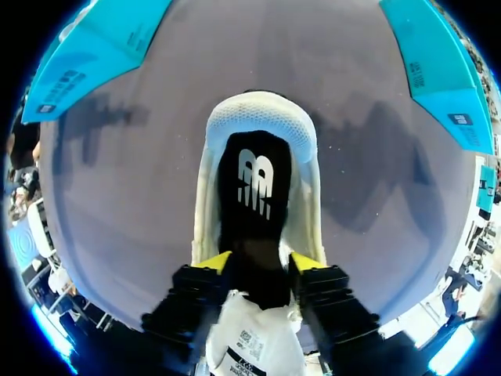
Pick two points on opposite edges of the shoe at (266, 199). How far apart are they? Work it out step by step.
Physical span: about 7.2 cm
Opposite edges: (196, 199), (319, 199)
Span in pixels = 319 - 196 = 123 px
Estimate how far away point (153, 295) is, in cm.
21.4
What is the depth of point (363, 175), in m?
0.177
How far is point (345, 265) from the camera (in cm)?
21.0
